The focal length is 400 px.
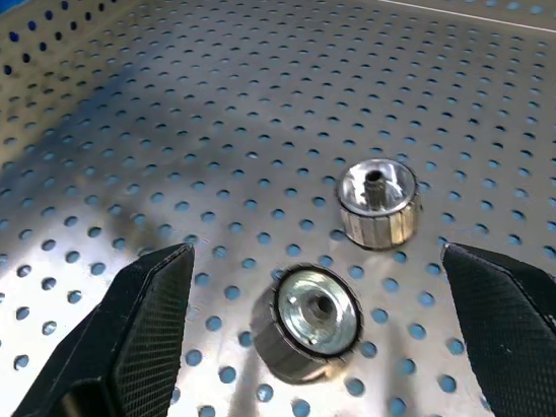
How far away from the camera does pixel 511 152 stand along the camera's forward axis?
220 mm

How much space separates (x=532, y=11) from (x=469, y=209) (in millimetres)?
200

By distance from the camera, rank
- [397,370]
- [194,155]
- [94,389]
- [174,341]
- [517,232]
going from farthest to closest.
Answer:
[194,155] > [517,232] > [397,370] > [174,341] > [94,389]

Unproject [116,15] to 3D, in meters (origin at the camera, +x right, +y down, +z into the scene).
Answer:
(-0.131, -0.156, 0.320)

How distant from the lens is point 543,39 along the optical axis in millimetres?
286

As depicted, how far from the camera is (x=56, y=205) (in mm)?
204

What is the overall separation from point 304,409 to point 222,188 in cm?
11.3

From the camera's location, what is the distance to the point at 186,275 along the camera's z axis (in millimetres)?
97

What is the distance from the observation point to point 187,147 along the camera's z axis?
228 millimetres

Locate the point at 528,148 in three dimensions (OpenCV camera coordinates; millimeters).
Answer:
(137, -33, 221)

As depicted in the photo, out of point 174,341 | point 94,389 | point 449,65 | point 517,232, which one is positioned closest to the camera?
point 94,389

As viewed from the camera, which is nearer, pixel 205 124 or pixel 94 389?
pixel 94 389

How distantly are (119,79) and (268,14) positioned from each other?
0.427 ft

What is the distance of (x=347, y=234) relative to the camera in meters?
0.188

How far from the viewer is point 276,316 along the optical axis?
0.134 metres

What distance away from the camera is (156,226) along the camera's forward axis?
195mm

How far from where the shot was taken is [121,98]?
0.255 meters

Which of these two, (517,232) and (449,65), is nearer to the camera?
(517,232)

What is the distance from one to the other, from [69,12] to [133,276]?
11.20 inches

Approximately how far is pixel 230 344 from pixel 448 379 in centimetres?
8.4

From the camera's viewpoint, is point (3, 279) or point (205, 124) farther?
point (205, 124)

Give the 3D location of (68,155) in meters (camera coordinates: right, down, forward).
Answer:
(-0.120, -0.030, 0.225)

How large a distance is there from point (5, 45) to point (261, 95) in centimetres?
16.4
